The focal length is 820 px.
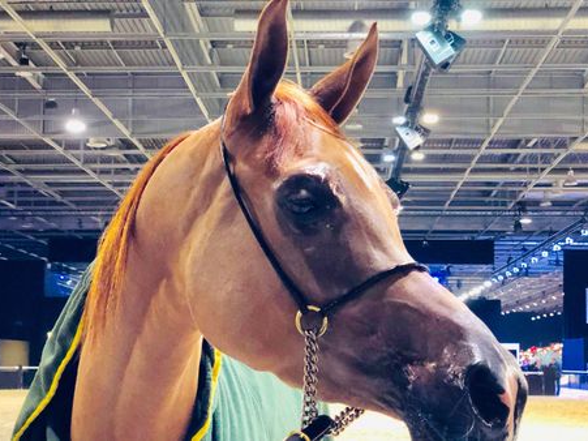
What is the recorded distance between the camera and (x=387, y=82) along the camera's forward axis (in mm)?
11391

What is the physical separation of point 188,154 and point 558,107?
11102 millimetres

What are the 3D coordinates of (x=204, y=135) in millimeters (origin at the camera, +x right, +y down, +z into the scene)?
(-156, -149, 1419)

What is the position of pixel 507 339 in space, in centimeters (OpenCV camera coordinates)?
(1083, 605, 4207)

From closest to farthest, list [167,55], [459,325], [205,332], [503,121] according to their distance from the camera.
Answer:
1. [459,325]
2. [205,332]
3. [167,55]
4. [503,121]

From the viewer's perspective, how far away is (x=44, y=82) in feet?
36.9

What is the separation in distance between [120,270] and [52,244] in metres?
18.7

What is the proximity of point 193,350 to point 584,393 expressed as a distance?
76.1 feet

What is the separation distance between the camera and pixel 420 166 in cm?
1576

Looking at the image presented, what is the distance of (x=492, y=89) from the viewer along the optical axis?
11037 mm

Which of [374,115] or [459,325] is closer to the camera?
[459,325]

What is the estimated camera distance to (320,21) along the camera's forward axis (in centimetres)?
887

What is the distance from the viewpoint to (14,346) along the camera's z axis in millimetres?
23546

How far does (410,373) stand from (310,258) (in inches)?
8.4

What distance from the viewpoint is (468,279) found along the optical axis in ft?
116

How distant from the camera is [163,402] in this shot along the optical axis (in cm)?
143

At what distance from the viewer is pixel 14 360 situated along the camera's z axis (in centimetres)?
2368

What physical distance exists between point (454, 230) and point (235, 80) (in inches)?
456

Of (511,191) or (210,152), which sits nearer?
(210,152)

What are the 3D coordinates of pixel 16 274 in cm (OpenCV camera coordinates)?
(-791, 154, 2302)

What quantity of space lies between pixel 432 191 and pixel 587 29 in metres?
9.45

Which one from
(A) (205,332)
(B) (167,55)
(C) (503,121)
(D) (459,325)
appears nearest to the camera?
(D) (459,325)

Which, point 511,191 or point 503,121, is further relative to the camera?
point 511,191
